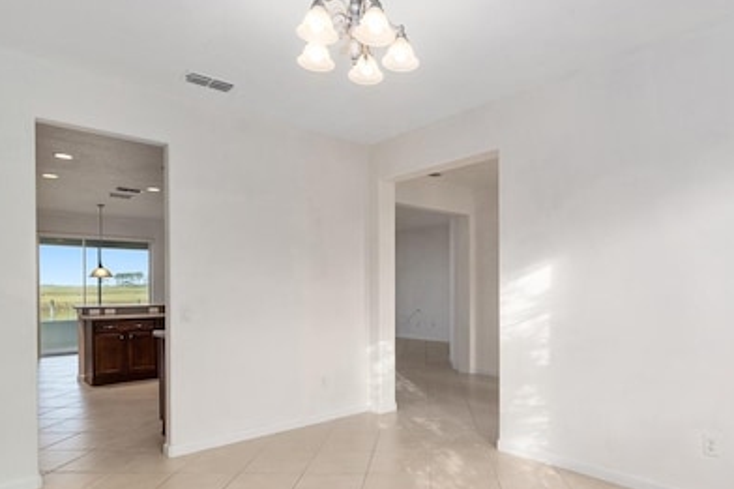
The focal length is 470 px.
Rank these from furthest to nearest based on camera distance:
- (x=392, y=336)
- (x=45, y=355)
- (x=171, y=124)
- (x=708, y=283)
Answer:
(x=45, y=355) → (x=392, y=336) → (x=171, y=124) → (x=708, y=283)

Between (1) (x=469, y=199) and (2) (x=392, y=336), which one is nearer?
(2) (x=392, y=336)

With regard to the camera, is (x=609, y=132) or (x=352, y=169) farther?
(x=352, y=169)

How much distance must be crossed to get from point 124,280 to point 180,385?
768cm

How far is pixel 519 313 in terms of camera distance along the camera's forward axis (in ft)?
11.2

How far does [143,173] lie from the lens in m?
6.39

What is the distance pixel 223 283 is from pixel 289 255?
0.65 metres

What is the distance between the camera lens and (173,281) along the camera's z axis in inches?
149

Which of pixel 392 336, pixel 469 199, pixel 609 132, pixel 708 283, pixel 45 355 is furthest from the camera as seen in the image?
pixel 45 355

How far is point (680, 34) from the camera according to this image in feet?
8.67

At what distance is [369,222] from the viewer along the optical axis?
496 centimetres

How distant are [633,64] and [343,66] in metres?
1.89

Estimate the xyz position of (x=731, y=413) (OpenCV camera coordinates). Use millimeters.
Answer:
(2010, 927, 2258)

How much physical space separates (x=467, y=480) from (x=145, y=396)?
14.6 ft

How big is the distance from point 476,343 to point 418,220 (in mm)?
3272

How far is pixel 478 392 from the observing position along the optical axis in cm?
552

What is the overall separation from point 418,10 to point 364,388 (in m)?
3.54

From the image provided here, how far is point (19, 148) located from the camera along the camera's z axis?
333 centimetres

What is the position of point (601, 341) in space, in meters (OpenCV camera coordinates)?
(1.57, 0.65, 2.87)

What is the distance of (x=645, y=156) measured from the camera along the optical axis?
2767 millimetres

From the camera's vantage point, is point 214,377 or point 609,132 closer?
point 609,132

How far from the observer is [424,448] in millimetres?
3559

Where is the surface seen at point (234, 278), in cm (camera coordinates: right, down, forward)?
(-106, 31, 408)
